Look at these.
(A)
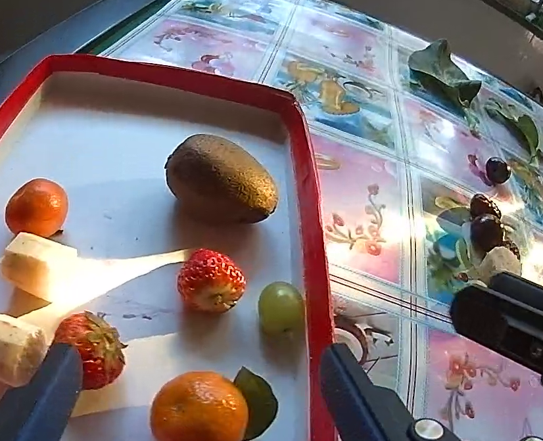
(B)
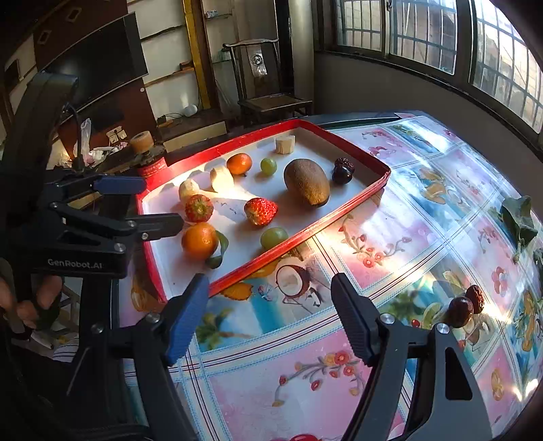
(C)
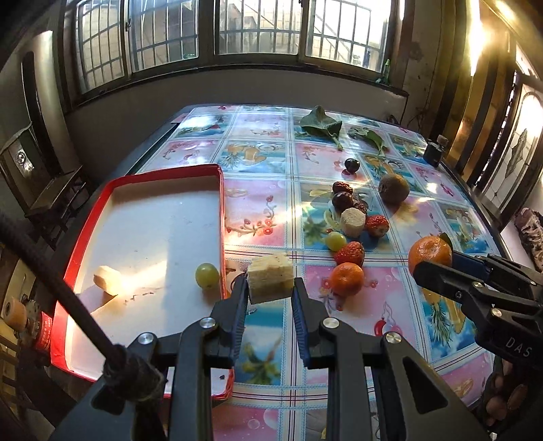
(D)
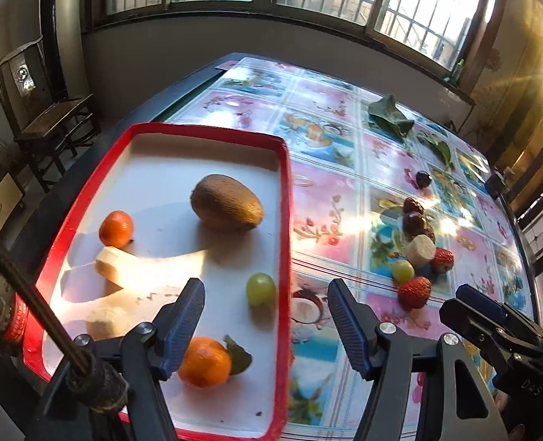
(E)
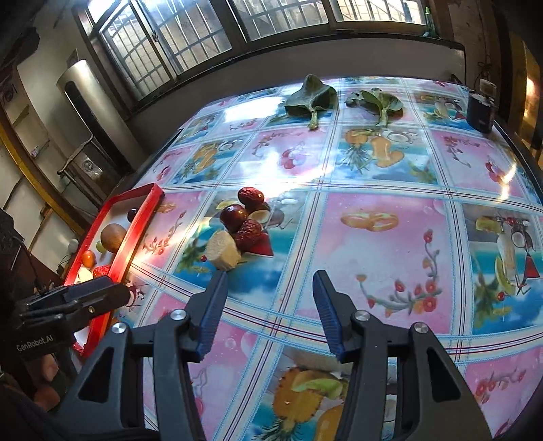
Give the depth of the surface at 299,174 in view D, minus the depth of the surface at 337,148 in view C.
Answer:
-137 mm.
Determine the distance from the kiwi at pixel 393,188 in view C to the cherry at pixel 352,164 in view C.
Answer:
Approx. 90 mm.
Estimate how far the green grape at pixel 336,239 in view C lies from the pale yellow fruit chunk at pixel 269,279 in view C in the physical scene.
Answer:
Approx. 133 mm.
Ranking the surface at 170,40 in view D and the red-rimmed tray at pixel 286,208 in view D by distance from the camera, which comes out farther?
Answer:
The surface at 170,40 in view D.
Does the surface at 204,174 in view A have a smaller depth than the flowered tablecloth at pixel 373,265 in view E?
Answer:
No.
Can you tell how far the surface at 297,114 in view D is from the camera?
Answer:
Approx. 362 mm.
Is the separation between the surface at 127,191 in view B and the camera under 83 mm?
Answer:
No.
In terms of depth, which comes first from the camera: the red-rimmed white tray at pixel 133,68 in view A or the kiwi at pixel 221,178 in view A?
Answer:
The kiwi.
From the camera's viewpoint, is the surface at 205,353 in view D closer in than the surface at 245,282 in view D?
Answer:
Yes.
